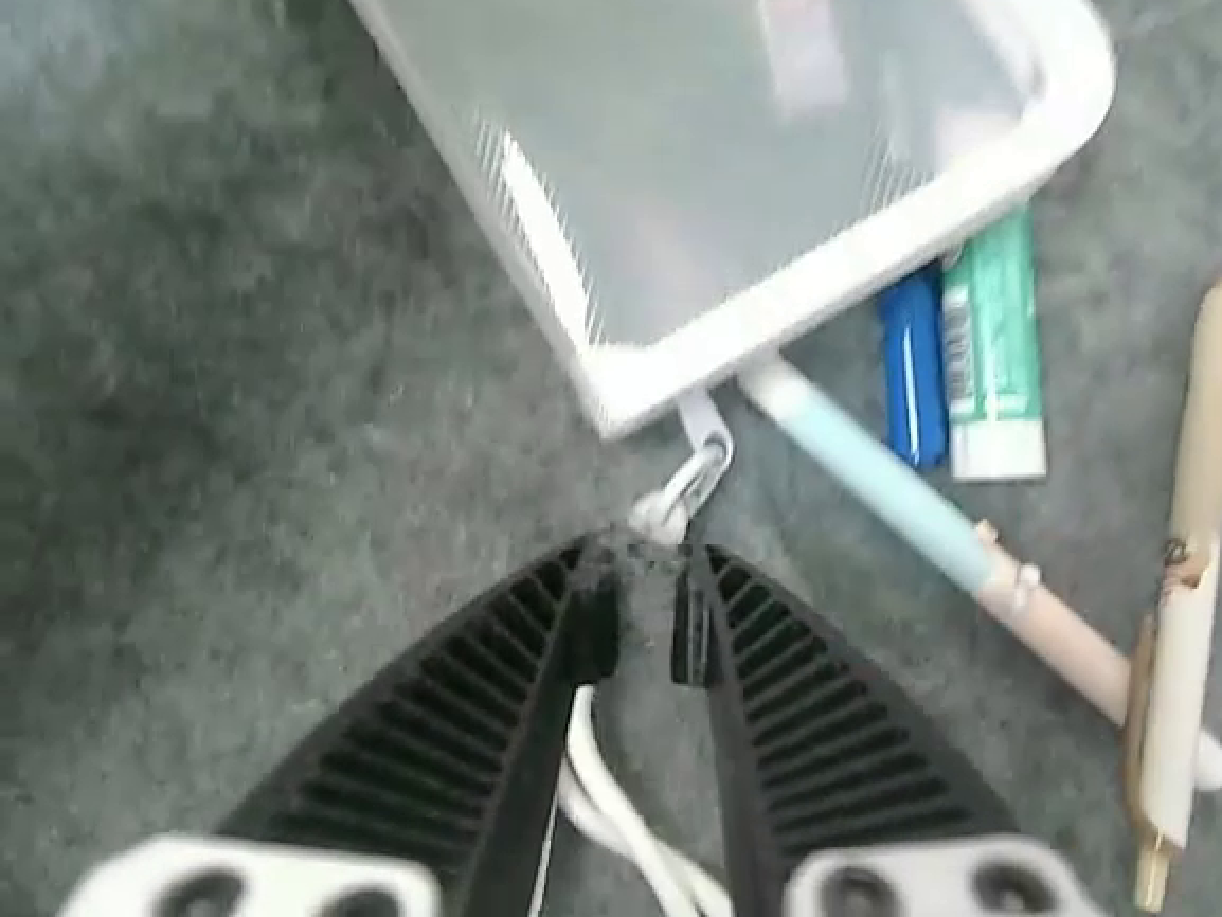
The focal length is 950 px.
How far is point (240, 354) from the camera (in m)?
0.205
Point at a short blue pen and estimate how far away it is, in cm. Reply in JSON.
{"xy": [915, 365], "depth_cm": 20.8}
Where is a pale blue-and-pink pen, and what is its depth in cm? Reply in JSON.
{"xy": [932, 536], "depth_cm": 20.4}
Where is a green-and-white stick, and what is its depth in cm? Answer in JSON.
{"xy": [992, 344], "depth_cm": 20.3}
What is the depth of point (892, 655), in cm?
20.9
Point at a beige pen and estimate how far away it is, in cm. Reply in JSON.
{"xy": [1187, 602], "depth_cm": 20.2}
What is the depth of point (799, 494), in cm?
21.0
